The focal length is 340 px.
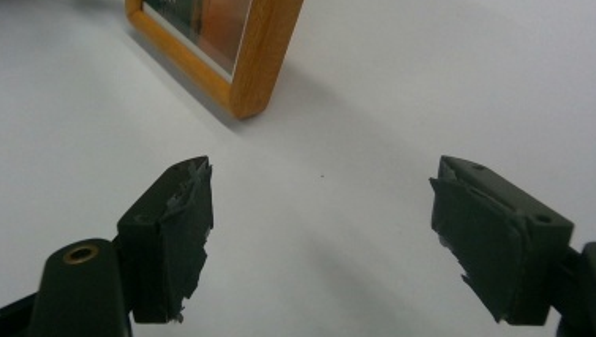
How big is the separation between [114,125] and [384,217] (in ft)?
0.503

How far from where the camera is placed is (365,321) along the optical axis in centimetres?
14.2

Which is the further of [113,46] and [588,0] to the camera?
[588,0]

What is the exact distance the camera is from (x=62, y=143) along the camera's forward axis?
0.183m

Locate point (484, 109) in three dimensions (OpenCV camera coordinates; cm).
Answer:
(10.9, -3.4, 20.0)

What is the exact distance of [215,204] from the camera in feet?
0.548

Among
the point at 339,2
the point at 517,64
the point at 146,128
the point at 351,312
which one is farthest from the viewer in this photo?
the point at 339,2

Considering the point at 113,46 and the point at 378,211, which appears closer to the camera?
the point at 378,211

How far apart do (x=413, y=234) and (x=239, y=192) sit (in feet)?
0.280

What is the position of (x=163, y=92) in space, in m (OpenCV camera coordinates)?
(-0.080, -0.045, 0.202)

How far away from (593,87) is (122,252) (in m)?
0.267

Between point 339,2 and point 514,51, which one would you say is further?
point 339,2

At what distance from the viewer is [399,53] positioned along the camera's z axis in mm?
223

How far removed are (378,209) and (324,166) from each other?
0.113 feet

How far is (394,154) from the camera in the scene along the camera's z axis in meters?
0.183

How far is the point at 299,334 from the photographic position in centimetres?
13.9

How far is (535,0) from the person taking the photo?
0.836 ft

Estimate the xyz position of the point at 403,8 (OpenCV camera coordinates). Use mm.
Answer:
(77, -116, 247)

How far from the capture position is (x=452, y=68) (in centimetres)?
21.7

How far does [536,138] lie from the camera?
0.191 m

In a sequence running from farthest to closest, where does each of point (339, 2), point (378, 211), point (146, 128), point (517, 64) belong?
1. point (339, 2)
2. point (517, 64)
3. point (146, 128)
4. point (378, 211)

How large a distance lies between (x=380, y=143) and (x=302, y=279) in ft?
0.273

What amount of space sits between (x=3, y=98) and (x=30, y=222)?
0.089 meters
